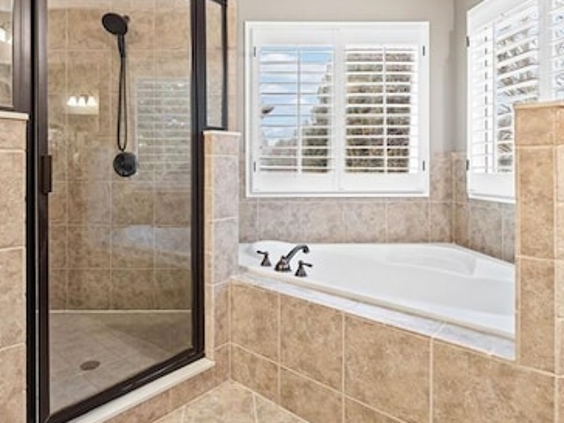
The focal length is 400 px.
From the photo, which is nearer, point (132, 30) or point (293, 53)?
point (132, 30)

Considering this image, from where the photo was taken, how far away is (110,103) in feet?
6.35

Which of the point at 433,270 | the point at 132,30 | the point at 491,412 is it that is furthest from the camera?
the point at 433,270

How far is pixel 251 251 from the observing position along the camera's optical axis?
2.59 meters

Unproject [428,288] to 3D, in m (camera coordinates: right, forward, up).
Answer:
(0.82, 2.51, -0.43)

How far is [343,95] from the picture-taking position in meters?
2.80

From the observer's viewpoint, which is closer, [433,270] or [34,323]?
[34,323]

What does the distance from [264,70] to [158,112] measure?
1.02 m

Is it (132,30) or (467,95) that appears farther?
(467,95)

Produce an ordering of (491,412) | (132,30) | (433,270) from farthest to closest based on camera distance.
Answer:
(433,270), (132,30), (491,412)

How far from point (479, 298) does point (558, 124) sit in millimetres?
1338

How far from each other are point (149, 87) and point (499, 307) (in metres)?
2.08

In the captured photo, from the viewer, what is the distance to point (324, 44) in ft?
9.03

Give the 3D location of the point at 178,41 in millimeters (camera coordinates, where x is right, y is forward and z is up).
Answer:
(-529, 1930, 871)

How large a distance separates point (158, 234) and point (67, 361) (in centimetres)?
74

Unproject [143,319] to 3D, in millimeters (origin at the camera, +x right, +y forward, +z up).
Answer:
(-761, 2198, -577)

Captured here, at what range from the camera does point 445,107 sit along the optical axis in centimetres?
292

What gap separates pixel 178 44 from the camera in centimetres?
193

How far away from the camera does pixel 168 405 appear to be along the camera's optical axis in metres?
1.85

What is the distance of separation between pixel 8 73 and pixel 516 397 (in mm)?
1892

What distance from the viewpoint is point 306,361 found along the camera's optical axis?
6.01 ft

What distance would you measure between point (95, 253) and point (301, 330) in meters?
1.10

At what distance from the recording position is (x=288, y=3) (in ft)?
8.84
